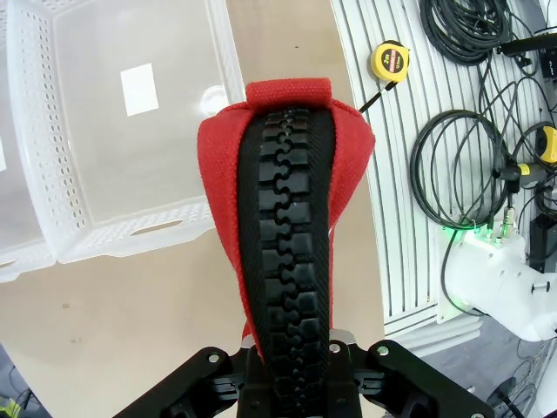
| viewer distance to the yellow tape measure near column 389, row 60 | 41.6 centimetres |
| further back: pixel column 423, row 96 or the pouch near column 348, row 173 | pixel column 423, row 96 |
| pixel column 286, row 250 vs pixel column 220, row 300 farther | pixel column 220, row 300 |
